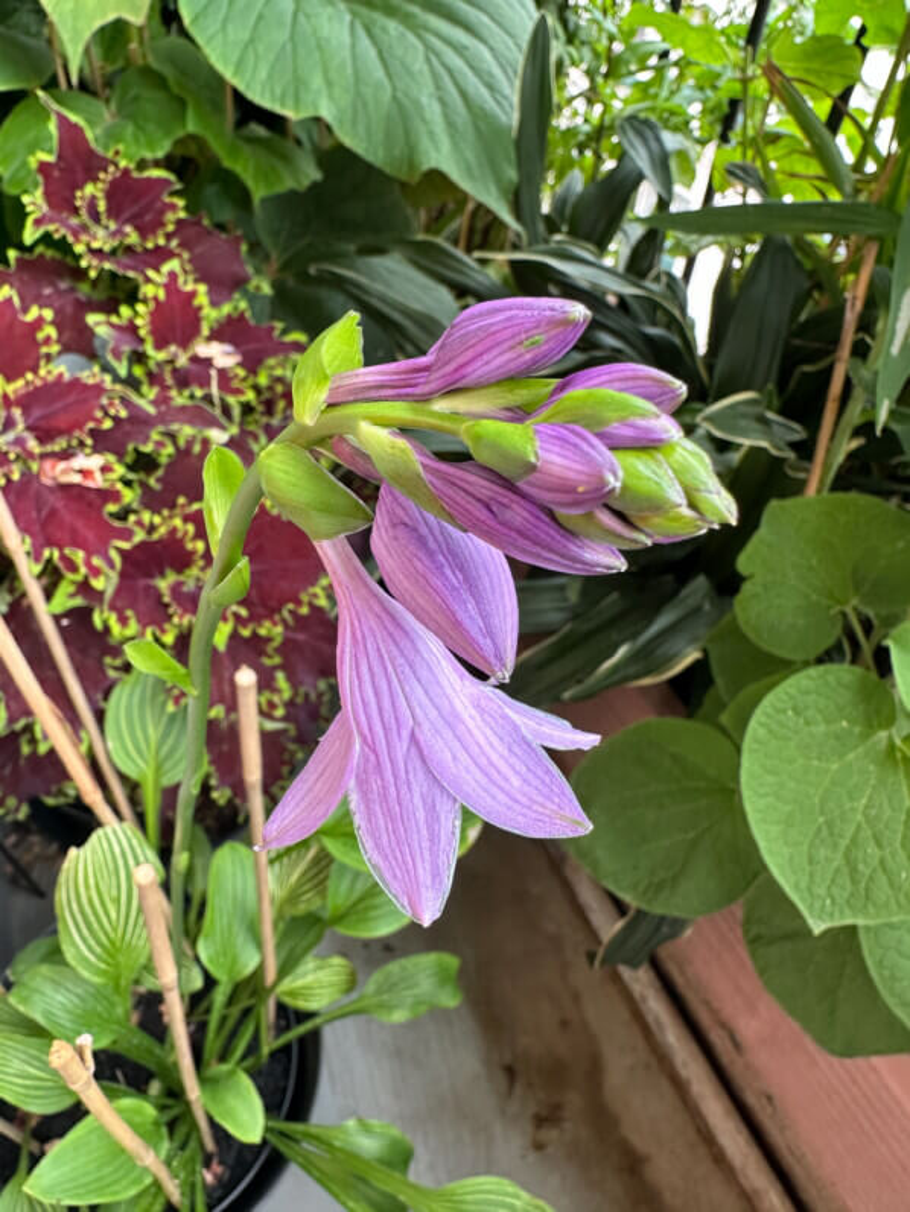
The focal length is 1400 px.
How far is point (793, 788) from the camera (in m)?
0.30
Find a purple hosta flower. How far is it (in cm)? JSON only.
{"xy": [420, 751], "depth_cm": 20.4}
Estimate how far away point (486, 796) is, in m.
0.20
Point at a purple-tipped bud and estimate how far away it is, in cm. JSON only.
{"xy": [475, 353], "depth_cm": 18.8}
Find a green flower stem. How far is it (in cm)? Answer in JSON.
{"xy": [203, 694], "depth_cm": 23.5}
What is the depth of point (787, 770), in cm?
30.2
